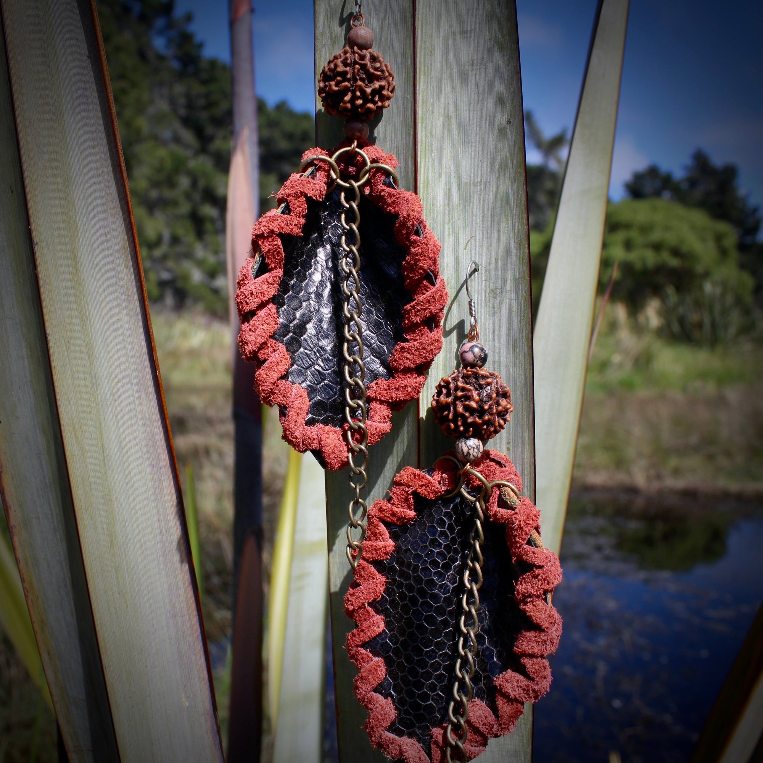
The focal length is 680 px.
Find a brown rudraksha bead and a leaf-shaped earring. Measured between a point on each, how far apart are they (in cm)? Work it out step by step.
Brown rudraksha bead: at (471, 403), depth ≈ 15.9 cm
Leaf-shaped earring: at (451, 586), depth ≈ 16.8 cm
Gap across the image ≈ 4.6 cm
Depth gap = 16.8 − 15.9 = 0.9 cm
Straight-line distance = √(gap across the image² + depth gap²) = √(4.6² + 0.9²) = 4.7 cm
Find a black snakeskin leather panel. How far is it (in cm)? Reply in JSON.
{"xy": [438, 614], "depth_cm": 16.8}
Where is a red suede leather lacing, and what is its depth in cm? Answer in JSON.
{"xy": [414, 313], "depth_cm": 16.4}
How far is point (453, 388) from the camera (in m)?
0.162
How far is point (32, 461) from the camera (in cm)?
16.9
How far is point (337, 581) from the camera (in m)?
0.187
